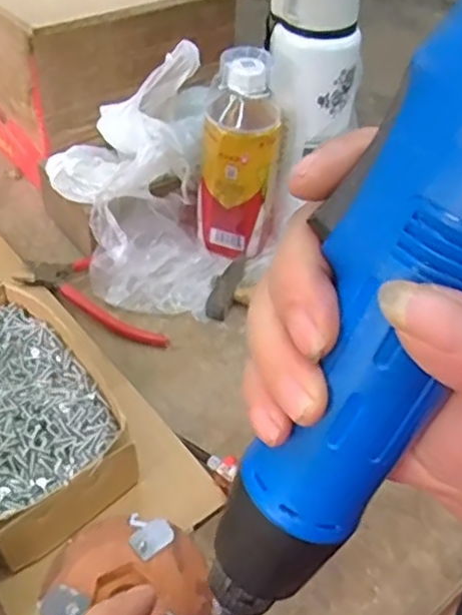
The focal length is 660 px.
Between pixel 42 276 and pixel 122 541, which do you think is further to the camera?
pixel 42 276

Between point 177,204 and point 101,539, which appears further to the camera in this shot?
point 177,204

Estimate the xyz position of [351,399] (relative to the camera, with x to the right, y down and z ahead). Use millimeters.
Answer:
(30, 23, 166)

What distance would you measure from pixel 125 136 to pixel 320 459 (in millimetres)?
449

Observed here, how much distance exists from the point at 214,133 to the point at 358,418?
41.0 cm

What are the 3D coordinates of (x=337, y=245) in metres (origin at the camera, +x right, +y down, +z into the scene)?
(0.027, -0.016, 0.165)

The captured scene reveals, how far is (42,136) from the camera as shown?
60.8 cm

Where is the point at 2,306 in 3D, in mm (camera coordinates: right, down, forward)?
(-170, -1, 496)

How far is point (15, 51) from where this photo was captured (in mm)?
563

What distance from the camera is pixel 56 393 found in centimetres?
44.8

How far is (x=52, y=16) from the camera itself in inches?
19.55

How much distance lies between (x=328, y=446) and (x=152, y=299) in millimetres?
407

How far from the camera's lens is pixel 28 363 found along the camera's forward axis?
1.541 feet

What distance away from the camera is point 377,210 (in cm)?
15.3

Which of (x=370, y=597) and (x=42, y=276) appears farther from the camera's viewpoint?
(x=42, y=276)

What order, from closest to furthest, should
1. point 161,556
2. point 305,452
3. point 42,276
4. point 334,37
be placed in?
point 305,452
point 161,556
point 334,37
point 42,276

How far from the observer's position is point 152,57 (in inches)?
24.06

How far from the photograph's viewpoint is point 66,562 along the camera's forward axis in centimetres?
32.4

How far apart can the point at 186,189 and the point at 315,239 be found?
1.467 feet

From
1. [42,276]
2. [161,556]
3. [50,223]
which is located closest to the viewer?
[161,556]

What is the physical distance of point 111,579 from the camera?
1.073ft

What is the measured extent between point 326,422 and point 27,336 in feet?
1.169
